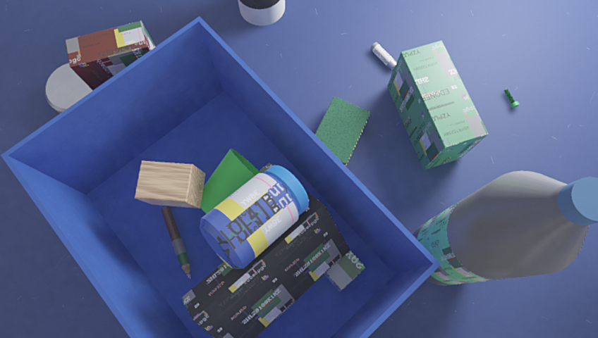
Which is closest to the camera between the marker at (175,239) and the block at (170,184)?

The block

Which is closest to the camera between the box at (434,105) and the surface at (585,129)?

The box at (434,105)

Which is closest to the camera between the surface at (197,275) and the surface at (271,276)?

The surface at (271,276)

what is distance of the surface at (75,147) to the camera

49.7 cm

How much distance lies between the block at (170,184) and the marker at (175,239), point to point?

12.3 cm

